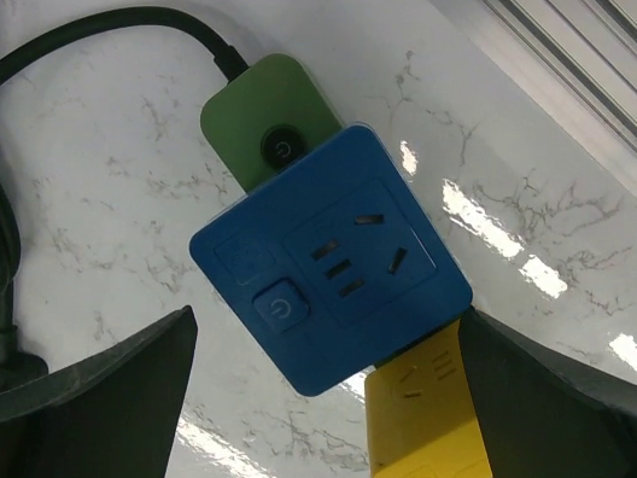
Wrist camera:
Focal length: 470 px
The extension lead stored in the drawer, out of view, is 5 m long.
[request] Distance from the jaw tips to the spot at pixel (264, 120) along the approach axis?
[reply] 73 millimeters.
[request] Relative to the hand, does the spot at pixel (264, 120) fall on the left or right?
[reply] Left.
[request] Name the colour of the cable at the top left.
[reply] The cable is black.
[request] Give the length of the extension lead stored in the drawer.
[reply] 5 m
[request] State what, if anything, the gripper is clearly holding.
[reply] The gripper isn't clearly holding anything.
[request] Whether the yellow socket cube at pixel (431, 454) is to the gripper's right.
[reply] Yes.
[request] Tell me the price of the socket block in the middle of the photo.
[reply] Can't tell from the photo.
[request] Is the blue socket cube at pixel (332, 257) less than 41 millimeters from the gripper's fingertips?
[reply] Yes.
